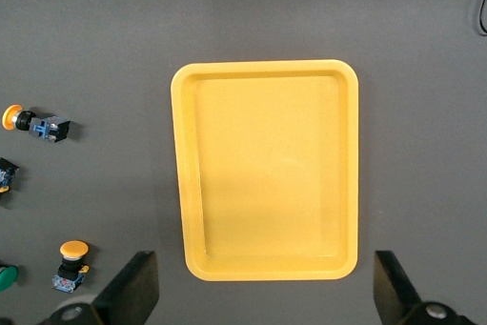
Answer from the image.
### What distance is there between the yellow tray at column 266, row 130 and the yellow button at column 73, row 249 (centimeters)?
Approximately 36.2 centimeters.

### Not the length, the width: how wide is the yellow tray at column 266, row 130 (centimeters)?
Approximately 26.4 centimeters.

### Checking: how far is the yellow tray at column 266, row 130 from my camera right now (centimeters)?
It's 55.7 centimeters away.

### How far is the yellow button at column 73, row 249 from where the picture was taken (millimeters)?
Estimated at 582 millimeters.

